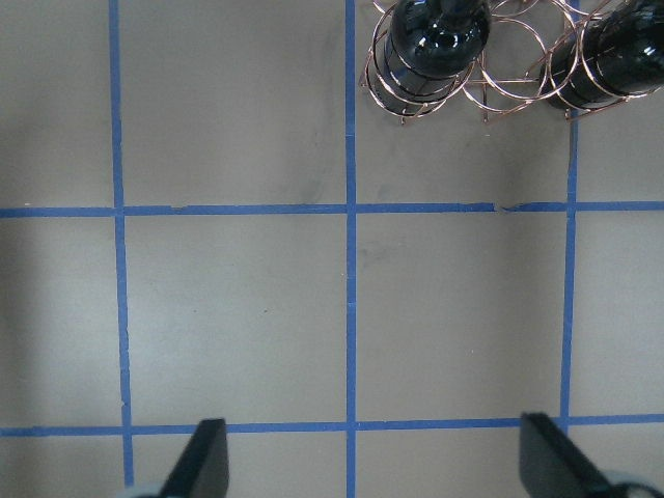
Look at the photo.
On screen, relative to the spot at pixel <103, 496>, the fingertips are higher.
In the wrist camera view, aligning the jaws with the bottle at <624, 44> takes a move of 0.203 m to the right and 0.192 m up.
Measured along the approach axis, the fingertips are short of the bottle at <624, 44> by 0.211 m.
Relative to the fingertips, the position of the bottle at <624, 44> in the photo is higher.
